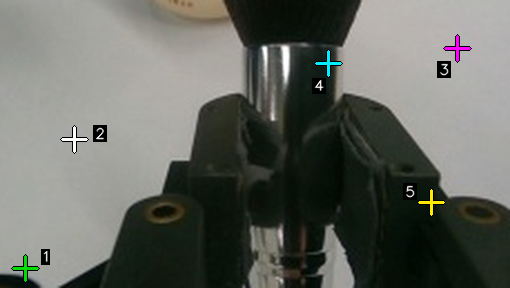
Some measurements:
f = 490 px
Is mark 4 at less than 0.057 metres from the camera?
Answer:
No.
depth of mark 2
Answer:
About 0.271 metres.
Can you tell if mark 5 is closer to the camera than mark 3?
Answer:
Yes.
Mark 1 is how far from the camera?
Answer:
About 0.230 metres.
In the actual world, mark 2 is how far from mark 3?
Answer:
About 0.228 metres.
